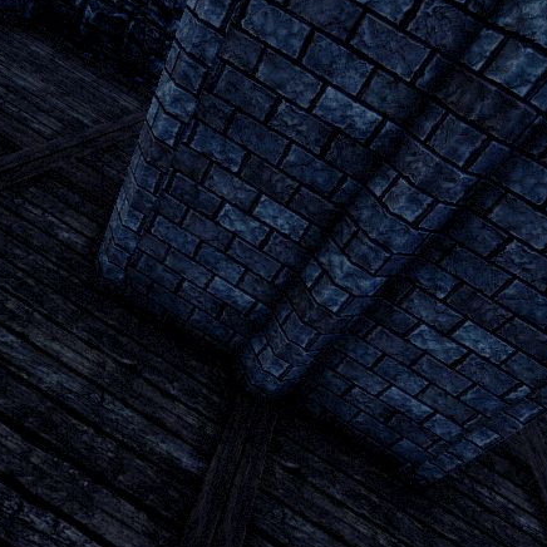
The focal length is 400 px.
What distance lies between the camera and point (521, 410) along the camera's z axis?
2906 millimetres

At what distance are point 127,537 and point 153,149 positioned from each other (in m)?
2.20

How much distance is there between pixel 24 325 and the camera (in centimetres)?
266

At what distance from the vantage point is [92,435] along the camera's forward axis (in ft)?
7.97

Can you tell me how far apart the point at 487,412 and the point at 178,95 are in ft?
9.62

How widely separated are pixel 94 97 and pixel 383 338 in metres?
5.17

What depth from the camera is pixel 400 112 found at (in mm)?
2093

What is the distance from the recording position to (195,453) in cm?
269

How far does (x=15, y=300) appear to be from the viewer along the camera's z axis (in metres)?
2.74

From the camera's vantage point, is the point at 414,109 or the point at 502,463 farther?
the point at 502,463

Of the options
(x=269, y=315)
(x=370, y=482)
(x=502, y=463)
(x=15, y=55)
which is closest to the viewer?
(x=269, y=315)

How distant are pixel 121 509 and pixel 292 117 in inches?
92.9

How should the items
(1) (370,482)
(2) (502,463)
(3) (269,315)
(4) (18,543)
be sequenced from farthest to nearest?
(2) (502,463)
(1) (370,482)
(3) (269,315)
(4) (18,543)

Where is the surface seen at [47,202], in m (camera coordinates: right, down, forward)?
(-2.11, -0.67, 3.54)

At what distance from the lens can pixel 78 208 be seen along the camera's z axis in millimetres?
3698

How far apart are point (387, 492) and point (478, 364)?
4.11 ft

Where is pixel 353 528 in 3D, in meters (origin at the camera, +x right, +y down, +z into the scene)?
(0.52, 1.68, 2.92)

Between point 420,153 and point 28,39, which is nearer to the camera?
point 420,153

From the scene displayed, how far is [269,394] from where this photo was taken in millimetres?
3137

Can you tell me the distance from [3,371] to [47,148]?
104 inches

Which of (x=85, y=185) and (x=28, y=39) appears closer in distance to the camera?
(x=85, y=185)

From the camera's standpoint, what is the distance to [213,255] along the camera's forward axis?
9.30 ft

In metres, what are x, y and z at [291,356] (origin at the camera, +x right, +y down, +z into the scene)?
(0.12, 0.57, 2.91)
